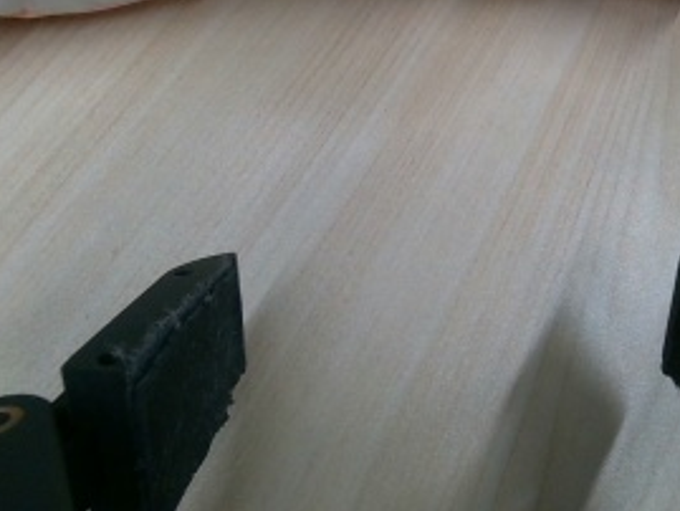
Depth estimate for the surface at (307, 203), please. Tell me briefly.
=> Approximately 12.0 cm.
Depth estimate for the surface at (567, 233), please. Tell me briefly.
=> Approximately 11.8 cm.
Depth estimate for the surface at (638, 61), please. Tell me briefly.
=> Approximately 13.3 cm.
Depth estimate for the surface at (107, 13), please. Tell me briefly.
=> Approximately 13.6 cm.
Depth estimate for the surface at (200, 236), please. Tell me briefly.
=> Approximately 11.8 cm.
